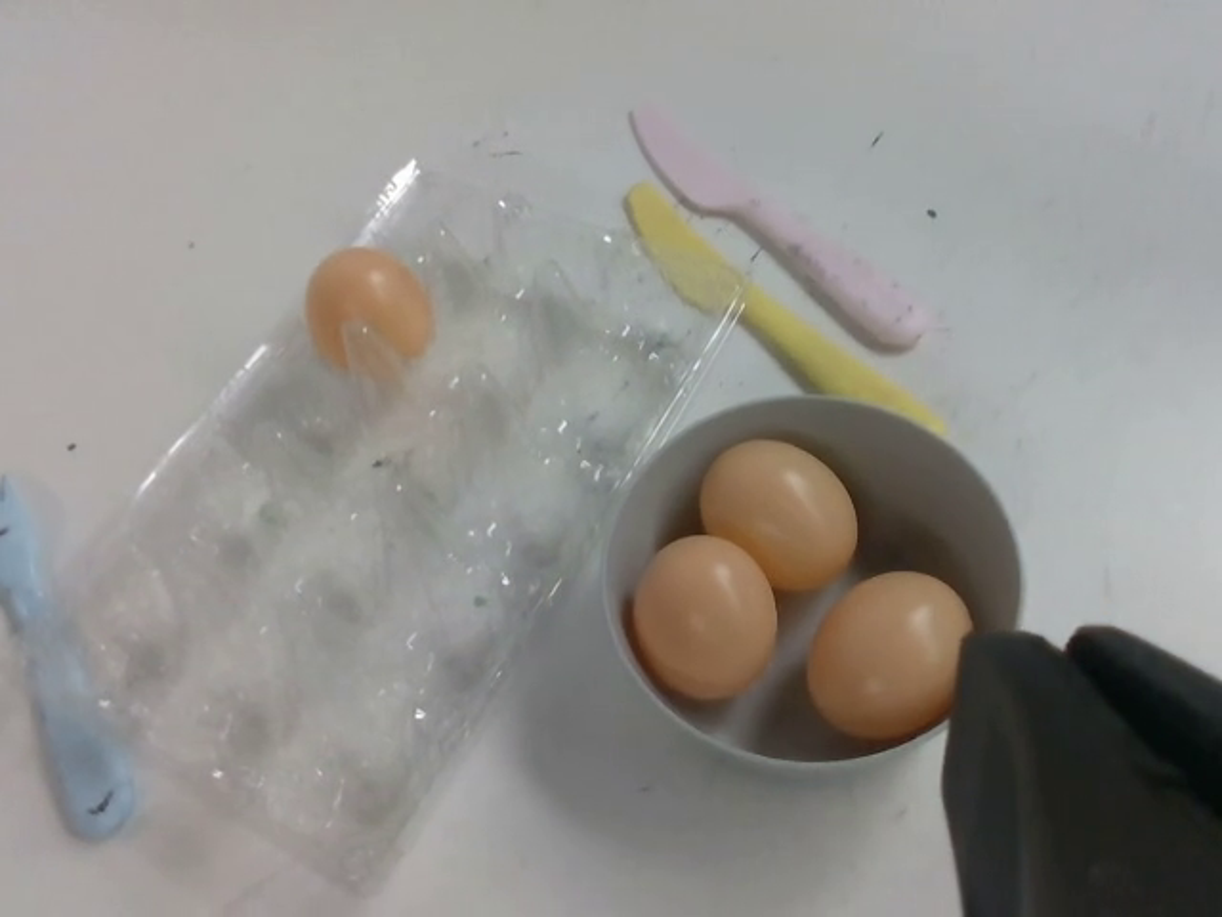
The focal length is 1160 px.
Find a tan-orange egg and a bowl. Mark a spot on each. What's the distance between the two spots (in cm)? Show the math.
Tan-orange egg: at (701, 602), depth ≈ 33.2 cm
Bowl: at (930, 516), depth ≈ 36.7 cm
Gap in the image plane ≈ 7.8 cm
Depth gap = 36.7 - 33.2 = 3.5 cm
Straight-line distance = sqrt(gap in the image plane^2 + depth gap^2) = sqrt(7.8^2 + 3.5^2) = 8.5 cm
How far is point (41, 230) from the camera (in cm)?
52.5
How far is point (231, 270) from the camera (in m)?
0.498
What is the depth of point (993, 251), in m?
0.452
